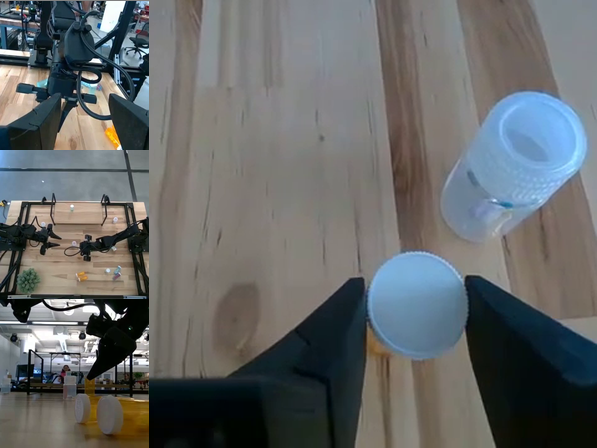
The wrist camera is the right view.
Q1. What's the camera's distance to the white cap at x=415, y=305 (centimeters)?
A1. About 10.0 cm

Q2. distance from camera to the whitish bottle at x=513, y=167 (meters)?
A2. About 0.118 m

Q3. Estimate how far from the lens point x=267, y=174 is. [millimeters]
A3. About 176 mm

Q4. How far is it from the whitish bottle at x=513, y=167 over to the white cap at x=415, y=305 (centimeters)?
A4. About 5.2 cm

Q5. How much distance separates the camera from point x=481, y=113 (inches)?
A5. About 7.6 in

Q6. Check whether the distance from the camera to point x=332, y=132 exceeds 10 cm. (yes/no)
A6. Yes

